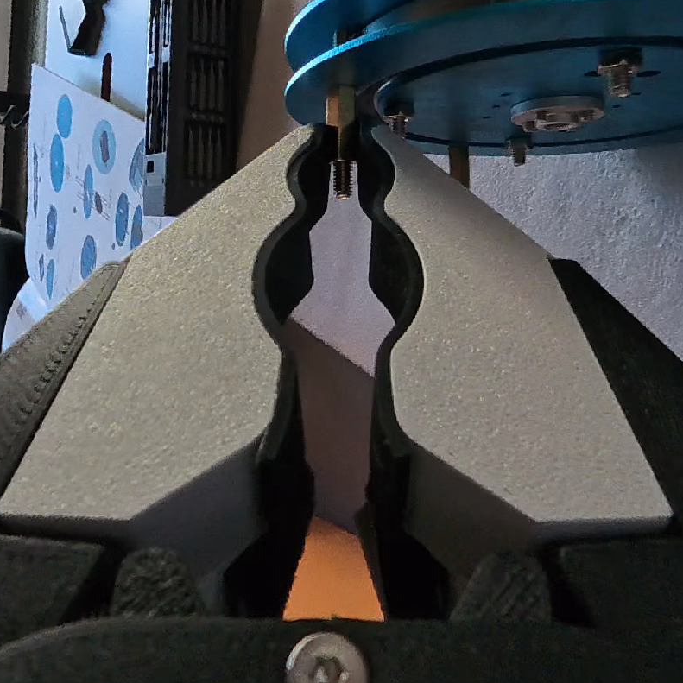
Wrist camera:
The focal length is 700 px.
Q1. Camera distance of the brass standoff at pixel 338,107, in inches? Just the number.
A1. 5.0

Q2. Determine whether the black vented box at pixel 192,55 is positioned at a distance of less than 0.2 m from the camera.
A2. no

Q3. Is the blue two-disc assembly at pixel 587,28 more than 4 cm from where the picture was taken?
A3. yes

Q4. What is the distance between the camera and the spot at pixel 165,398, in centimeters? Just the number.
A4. 8.0

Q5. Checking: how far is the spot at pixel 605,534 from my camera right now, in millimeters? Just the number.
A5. 68

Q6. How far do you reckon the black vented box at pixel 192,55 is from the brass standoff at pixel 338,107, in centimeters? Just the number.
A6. 25.7

